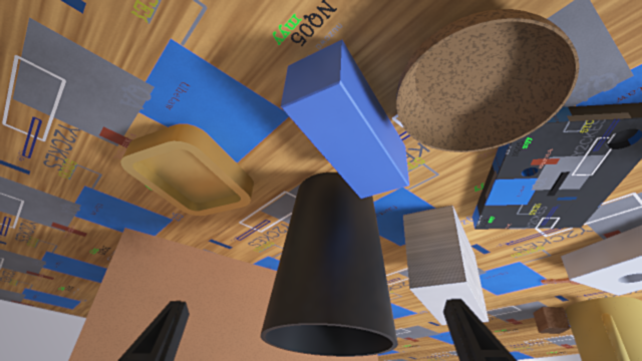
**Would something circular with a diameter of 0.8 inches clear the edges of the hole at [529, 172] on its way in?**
No.

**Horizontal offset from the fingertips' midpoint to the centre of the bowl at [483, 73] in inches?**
3.0

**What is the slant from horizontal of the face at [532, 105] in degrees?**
61

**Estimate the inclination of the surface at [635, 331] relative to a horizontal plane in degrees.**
90

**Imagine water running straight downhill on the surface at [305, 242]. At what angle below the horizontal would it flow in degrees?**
83

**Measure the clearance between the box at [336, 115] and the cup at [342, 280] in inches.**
0.6

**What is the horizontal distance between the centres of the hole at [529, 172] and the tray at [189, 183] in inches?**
9.3

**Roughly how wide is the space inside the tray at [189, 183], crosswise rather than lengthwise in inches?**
2.0

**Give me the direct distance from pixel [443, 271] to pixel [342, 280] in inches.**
3.9

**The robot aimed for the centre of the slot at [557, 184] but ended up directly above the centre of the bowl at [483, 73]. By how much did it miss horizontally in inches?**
4.7

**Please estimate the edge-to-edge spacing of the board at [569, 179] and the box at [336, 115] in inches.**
2.4

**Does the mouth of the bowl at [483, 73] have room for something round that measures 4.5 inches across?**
No.

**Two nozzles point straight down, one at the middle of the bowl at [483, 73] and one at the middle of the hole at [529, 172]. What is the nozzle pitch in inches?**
3.7

